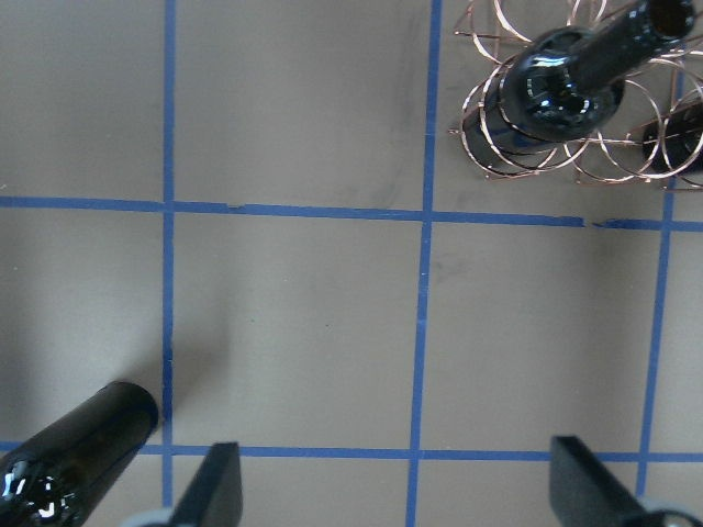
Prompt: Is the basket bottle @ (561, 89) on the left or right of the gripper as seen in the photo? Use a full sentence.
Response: In the photo, the basket bottle @ (561, 89) is found to the right of the gripper.

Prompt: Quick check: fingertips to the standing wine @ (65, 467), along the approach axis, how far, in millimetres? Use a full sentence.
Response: The forward offset of the standing wine @ (65, 467) from the gripper's fingertips along the gripper's pointing direction is 175 mm.

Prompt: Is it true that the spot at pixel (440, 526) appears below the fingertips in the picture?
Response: Yes.

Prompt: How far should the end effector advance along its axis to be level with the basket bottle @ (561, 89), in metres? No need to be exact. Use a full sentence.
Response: The remaining forward travel before the fingers are even with the basket bottle @ (561, 89) is 0.16 m.

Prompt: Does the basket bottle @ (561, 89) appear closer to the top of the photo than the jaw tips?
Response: Yes.

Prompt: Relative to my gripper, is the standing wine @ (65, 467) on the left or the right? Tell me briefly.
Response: The standing wine @ (65, 467) lies to the gripper's left.

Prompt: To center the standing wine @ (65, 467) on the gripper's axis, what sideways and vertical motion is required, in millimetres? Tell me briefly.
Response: Shift 208 mm left and 96 mm down.

